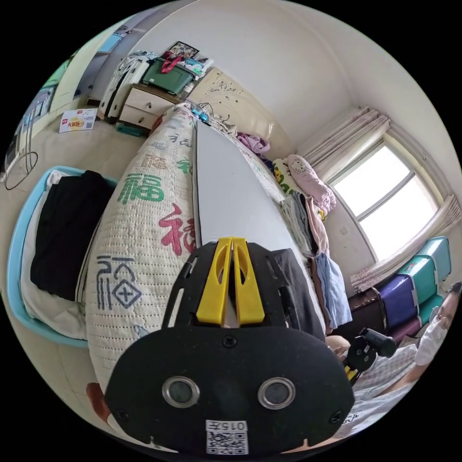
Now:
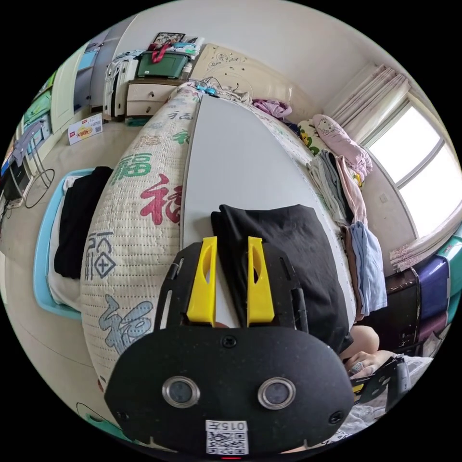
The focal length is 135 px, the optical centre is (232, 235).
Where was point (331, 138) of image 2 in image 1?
[301, 177]
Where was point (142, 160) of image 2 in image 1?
[153, 184]
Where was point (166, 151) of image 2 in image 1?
[174, 179]
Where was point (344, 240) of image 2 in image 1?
[310, 269]
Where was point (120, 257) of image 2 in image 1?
[145, 286]
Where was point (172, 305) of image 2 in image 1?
on the gripper
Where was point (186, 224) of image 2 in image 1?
hidden
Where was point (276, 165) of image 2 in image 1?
[259, 204]
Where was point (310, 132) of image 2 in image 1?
[283, 170]
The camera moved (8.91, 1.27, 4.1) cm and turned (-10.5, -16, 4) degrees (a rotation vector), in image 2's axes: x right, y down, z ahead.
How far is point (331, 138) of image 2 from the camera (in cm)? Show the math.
Match in image 1: (301, 177)
Lens distortion: too large to triangulate
Depth by eye ≈ 92.7 cm
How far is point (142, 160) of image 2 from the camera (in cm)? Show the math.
Match in image 1: (153, 184)
Lens distortion: too large to triangulate
Depth by eye ≈ 23.1 cm
